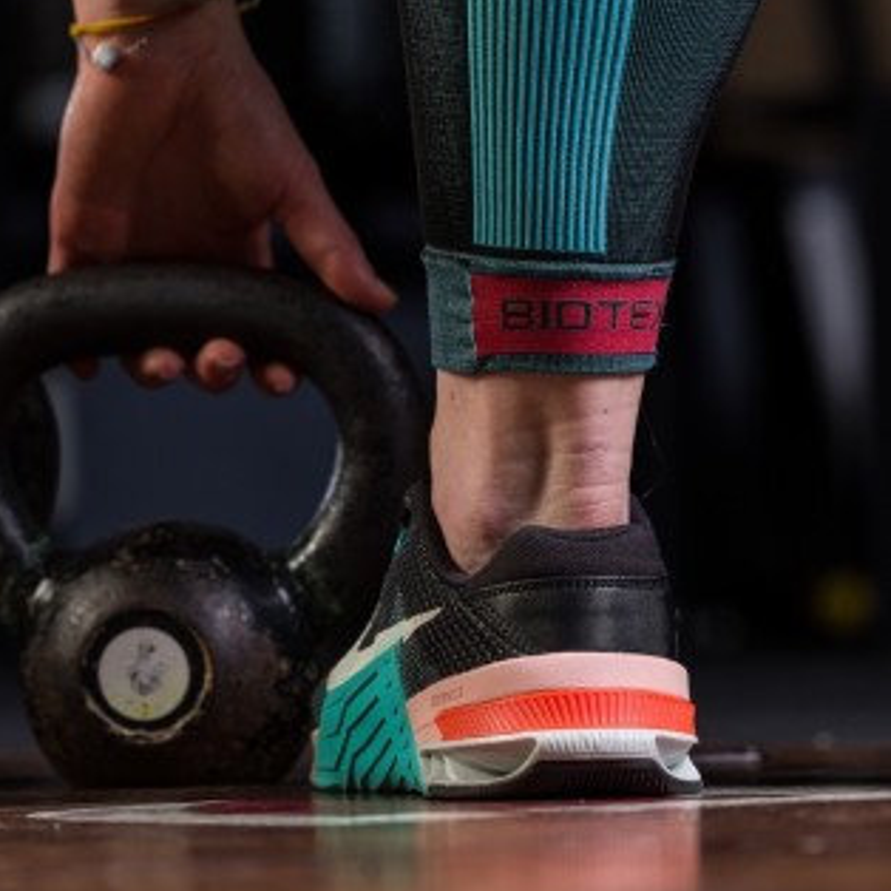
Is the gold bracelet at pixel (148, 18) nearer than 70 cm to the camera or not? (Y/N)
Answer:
N
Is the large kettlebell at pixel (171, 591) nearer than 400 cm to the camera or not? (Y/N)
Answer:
Y
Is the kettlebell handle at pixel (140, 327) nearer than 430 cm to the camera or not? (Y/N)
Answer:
Y
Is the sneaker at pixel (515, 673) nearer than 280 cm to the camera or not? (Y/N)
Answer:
Y
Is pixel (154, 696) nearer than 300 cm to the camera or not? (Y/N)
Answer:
Y
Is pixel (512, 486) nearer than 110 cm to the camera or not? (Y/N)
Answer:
N
